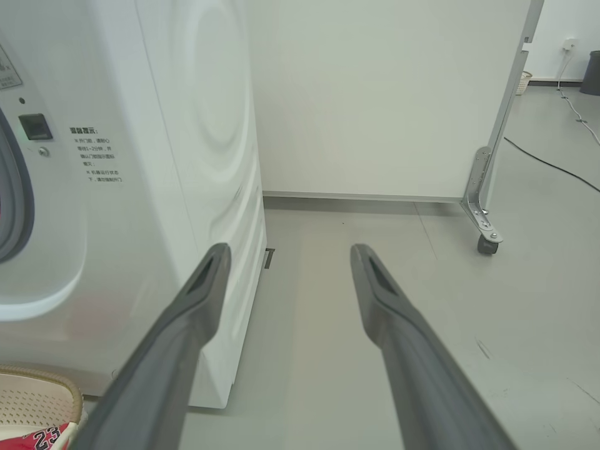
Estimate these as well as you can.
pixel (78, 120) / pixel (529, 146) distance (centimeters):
197.7
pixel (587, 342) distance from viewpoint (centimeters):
61.3
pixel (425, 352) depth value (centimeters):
7.1
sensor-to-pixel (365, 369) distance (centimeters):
56.7
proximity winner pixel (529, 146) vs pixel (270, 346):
pixel (270, 346)
